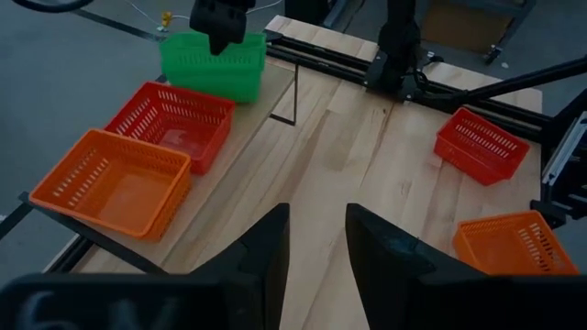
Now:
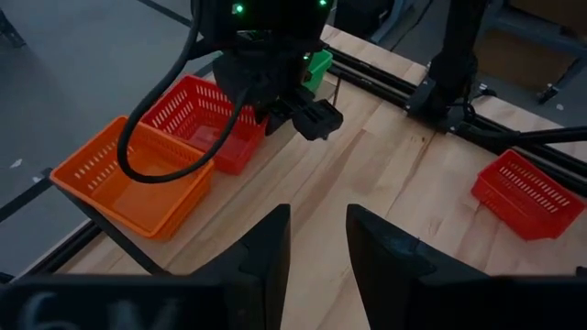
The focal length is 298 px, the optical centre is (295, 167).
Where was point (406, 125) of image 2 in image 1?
[367, 99]
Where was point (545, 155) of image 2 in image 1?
[490, 108]
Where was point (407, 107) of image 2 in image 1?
[365, 83]
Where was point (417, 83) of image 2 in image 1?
[371, 59]
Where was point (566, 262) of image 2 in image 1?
[521, 198]
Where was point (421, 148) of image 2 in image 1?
[383, 120]
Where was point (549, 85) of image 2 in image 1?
[493, 46]
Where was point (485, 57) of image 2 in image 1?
[432, 27]
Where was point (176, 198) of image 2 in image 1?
[159, 200]
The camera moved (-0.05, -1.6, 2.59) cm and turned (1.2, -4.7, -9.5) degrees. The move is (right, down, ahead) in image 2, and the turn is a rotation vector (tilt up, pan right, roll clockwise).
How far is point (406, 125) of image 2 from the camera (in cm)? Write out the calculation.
Same point in image 1: (367, 99)
Lens distortion: small
With the camera's turn undone = (367, 99) rotated by (-1.2, 4.7, 9.5) degrees = (403, 119)
Disparity in y = 119 - 125 = -6 px, too small to triangulate
Depth by eye ≈ 68.8 cm
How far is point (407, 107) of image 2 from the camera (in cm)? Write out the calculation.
Same point in image 1: (365, 83)
Lens distortion: small
With the camera's turn undone = (365, 83) rotated by (-1.2, 4.7, 9.5) degrees = (404, 103)
Disparity in y = 103 - 107 = -4 px, too small to triangulate
Depth by eye ≈ 69.5 cm
